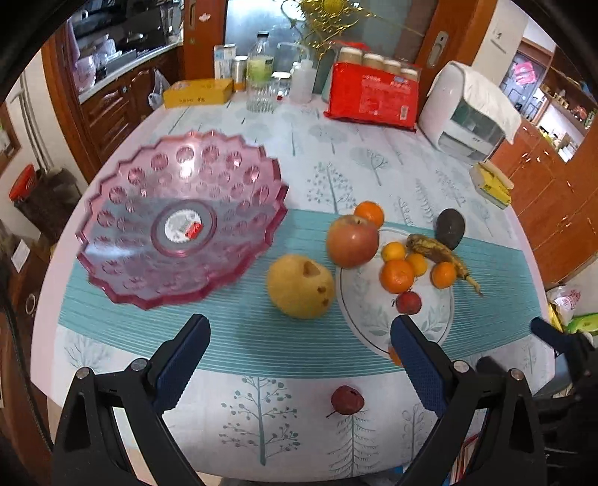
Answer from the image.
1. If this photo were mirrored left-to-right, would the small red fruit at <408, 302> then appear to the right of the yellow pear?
no
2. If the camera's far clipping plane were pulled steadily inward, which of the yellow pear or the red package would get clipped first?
the red package
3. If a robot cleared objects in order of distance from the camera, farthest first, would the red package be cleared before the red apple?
yes
